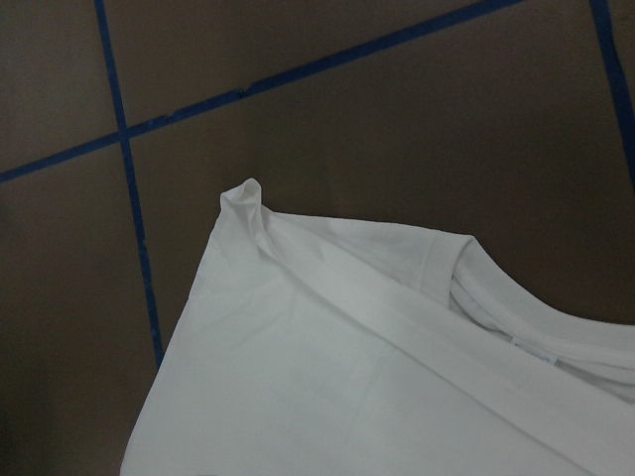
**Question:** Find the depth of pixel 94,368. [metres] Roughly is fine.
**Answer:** 0.43 metres

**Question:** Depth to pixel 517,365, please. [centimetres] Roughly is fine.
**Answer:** 32 centimetres

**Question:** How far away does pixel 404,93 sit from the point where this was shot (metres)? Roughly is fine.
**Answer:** 0.34 metres

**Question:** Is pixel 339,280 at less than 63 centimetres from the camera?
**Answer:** yes

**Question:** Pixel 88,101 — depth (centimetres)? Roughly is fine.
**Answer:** 44 centimetres

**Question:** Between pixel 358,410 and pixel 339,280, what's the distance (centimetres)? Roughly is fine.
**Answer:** 10 centimetres

